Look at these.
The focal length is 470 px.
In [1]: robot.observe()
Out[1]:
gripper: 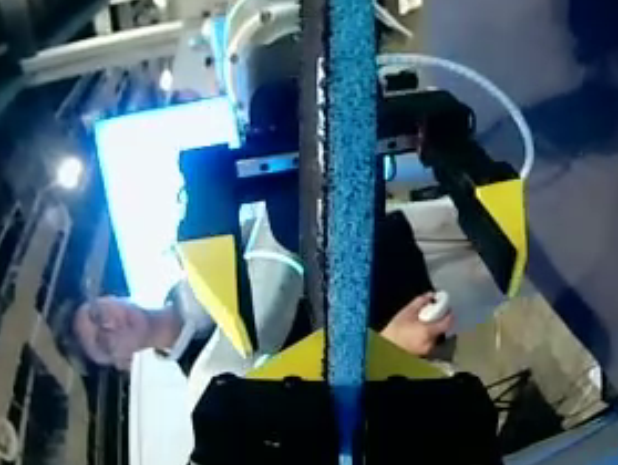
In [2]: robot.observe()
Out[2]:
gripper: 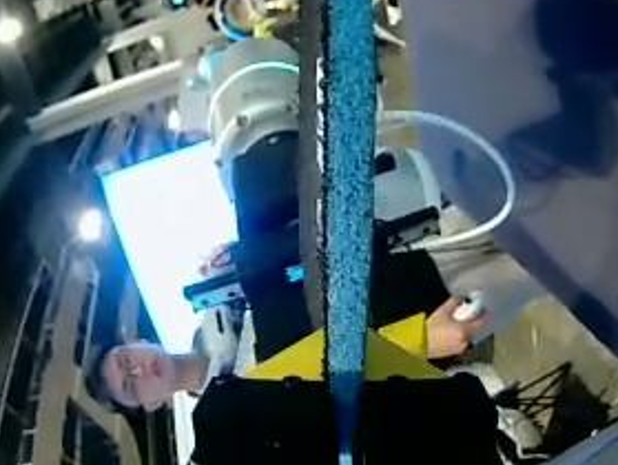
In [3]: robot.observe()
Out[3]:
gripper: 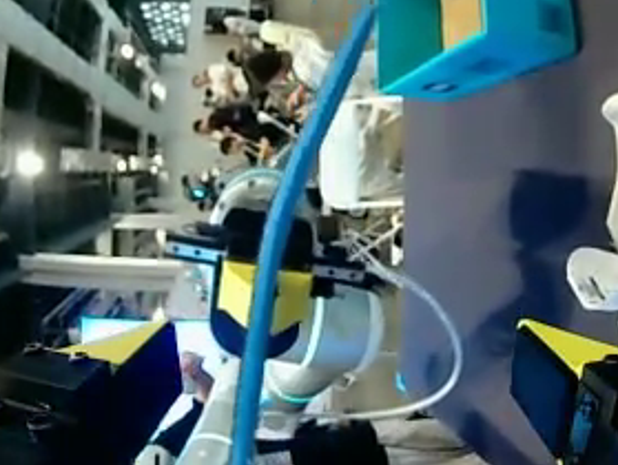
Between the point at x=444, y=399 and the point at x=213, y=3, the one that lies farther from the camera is the point at x=213, y=3.
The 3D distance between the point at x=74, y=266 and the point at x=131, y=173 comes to 6.5 feet.
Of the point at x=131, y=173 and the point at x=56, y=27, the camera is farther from the point at x=131, y=173.
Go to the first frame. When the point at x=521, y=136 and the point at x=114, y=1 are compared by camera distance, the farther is the point at x=114, y=1.
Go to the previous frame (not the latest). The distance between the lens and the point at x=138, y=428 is 18.6 feet.
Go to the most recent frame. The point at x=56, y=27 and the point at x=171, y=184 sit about 10.9 feet from each other.
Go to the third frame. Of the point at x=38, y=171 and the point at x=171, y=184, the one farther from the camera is the point at x=171, y=184.
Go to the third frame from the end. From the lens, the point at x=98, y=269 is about 20.0 feet away.
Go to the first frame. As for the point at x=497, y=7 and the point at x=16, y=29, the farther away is the point at x=16, y=29.
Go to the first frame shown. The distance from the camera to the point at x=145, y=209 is 6.5 feet.
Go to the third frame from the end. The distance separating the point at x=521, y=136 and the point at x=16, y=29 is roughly 23.0 feet.
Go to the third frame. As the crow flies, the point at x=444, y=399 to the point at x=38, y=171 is 23.9 feet.
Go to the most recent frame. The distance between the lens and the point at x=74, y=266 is 21.0 feet.
